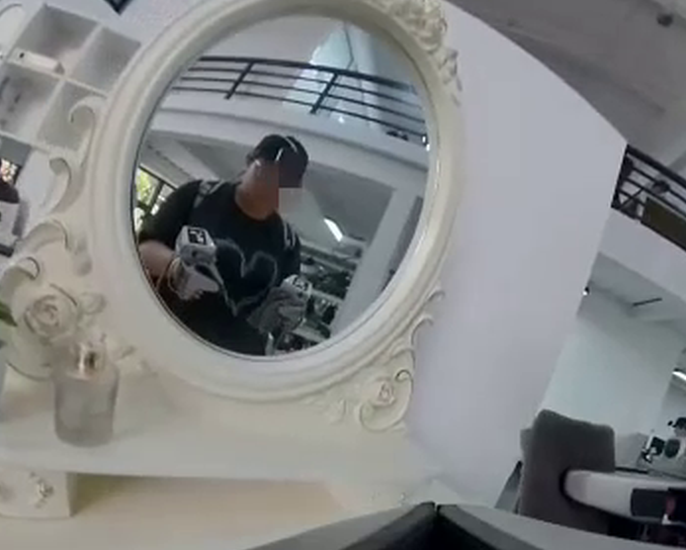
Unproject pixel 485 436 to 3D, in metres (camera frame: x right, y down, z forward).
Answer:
(0.382, 0.439, 0.672)

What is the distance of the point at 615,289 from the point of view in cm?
253.2

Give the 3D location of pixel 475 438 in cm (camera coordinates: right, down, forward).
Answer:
(35.2, 44.2, 67.4)

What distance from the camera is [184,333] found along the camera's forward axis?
385mm

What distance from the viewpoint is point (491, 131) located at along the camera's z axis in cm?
81.7

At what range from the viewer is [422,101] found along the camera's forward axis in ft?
1.79

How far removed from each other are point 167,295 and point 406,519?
0.42 metres

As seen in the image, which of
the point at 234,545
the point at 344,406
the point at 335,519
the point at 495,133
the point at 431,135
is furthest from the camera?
the point at 495,133

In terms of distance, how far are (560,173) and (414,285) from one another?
2.225 ft

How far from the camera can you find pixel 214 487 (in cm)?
36.9

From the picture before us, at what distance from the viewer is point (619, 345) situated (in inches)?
103.45

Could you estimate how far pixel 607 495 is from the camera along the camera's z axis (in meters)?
0.11

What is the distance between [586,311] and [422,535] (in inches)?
158.77

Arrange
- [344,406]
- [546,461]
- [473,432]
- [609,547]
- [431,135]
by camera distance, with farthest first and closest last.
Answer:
[473,432] → [431,135] → [344,406] → [546,461] → [609,547]

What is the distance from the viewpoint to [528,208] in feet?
2.52

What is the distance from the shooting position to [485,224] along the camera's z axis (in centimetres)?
76.9

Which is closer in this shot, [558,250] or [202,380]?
[202,380]

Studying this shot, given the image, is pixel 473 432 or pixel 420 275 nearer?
pixel 420 275

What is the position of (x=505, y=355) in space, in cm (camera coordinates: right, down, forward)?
(43.5, 20.4, 70.5)

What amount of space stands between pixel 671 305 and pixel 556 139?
2.90m

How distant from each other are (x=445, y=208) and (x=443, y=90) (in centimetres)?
22.2

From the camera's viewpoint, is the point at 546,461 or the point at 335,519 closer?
the point at 546,461

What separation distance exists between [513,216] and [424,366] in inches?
19.48
